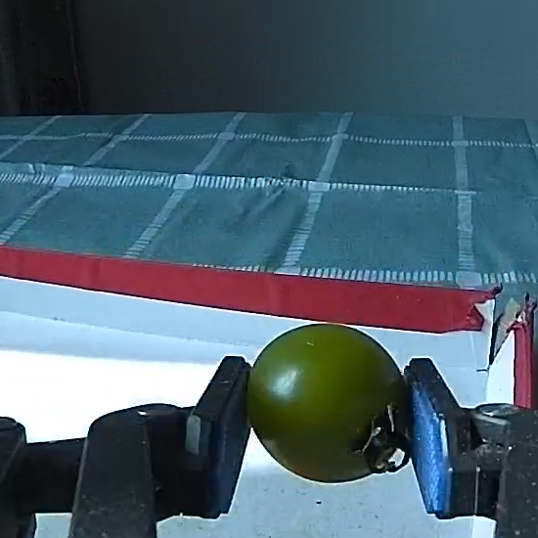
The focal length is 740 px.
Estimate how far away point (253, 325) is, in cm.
30.2
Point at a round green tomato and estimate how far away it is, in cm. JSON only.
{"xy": [320, 384], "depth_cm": 12.1}
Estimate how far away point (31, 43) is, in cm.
126.9
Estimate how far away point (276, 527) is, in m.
0.219
